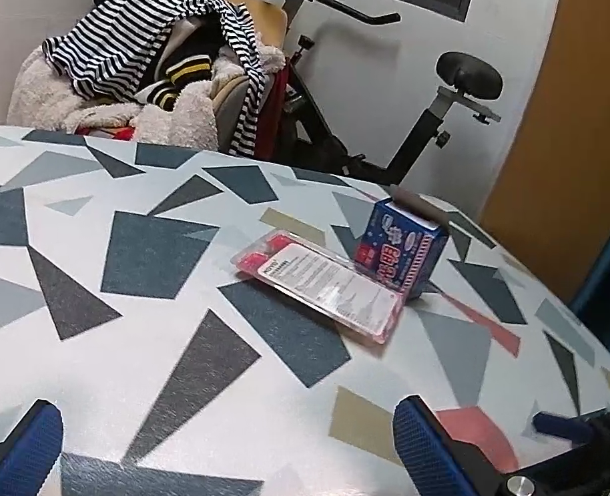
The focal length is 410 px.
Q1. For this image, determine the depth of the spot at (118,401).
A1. 8.8 in

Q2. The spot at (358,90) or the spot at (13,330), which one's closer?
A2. the spot at (13,330)

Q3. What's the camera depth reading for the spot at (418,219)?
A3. 16.5 in

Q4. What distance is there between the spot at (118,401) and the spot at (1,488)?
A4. 7.1 in

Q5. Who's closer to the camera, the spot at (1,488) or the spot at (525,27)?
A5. the spot at (1,488)

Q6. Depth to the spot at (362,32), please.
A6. 54.2 in

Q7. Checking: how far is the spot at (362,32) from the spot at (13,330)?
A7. 59.0 in

